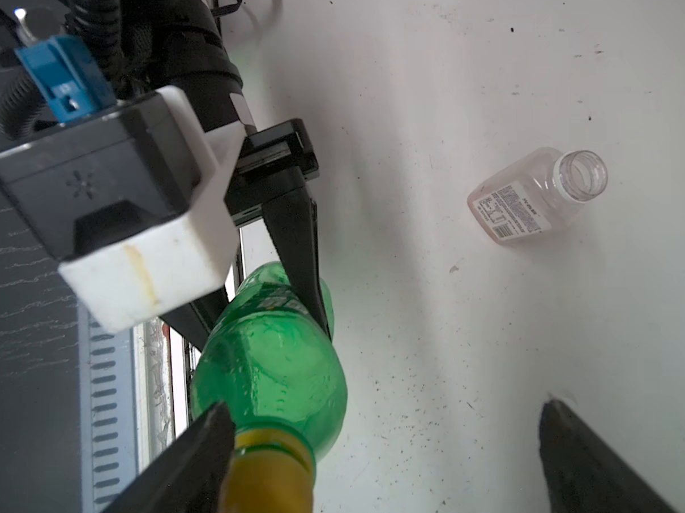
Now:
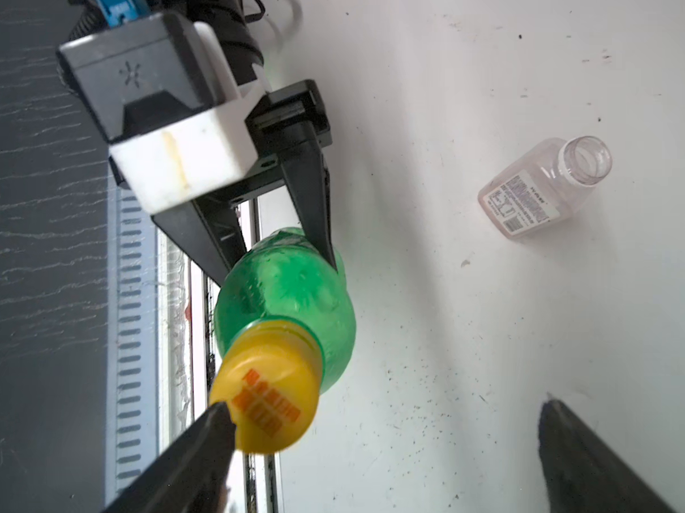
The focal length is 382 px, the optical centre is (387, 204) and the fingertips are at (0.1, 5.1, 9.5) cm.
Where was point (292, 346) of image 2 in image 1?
[283, 472]
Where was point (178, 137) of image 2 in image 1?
[144, 251]
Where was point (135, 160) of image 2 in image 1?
[91, 279]
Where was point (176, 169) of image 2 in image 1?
[143, 285]
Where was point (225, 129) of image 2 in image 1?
[201, 236]
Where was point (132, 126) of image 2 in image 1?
[86, 243]
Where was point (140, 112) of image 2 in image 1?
[96, 225]
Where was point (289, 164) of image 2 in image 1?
[274, 215]
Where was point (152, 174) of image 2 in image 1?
[113, 292]
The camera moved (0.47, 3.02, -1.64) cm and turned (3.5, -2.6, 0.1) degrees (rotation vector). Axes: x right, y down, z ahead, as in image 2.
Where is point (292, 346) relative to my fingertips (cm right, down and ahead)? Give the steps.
Same point in image 1: (283, 472)
Lens distortion: small
Corrected for the turn = (283, 472) rotated by (-3.5, 2.6, -0.1) degrees = (298, 505)
Disparity in y = 505 - 346 = 159 px
Pixels from centre = 505 - 204 = 301 px
Depth = (focal length · move down - pixels from centre · move ahead) / disparity = (382 · 3.02 - 301 · (-1.64)) / 159 = (1153.64 - (-493.64)) / 159 = 1647.28 / 159 = 10.4 cm
Right of the camera ≈ -2.6 cm
Down from the camera ≈ 3.6 cm
Offset = (right, down, depth) - fingertips = (-2.6, 3.6, 10.4) - (0.1, 5.1, 9.5) = (-2.7, -1.5, 0.9) cm
If I closed now, would that point be between the fingertips? maybe
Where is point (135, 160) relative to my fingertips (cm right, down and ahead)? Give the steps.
Same point in image 1: (91, 279)
Lens distortion: small
Corrected for the turn = (91, 279) rotated by (-3.5, 2.6, -0.1) degrees = (114, 301)
Disparity in y = 301 - 160 = 141 px
Pixels from centre = 301 - 204 = 97 px
Depth = (focal length · move down - pixels from centre · move ahead) / disparity = (382 · 3.02 - 97 · (-1.64)) / 141 = (1153.64 - (-159.08)) / 141 = 1312.72 / 141 = 9.3 cm
Right of the camera = (x - centre x) · depth / focal length = (135 - 387) · 9.3 / 382 = -6.1 cm
Down from the camera = (y - centre y) · depth / focal length = (160 - 204) · 9.3 / 382 = -1.1 cm
Offset = (right, down, depth) - fingertips = (-6.1, -1.1, 9.3) - (0.1, 5.1, 9.5) = (-6.2, -6.2, -0.2) cm
If I closed now, would that point be between the fingertips? no
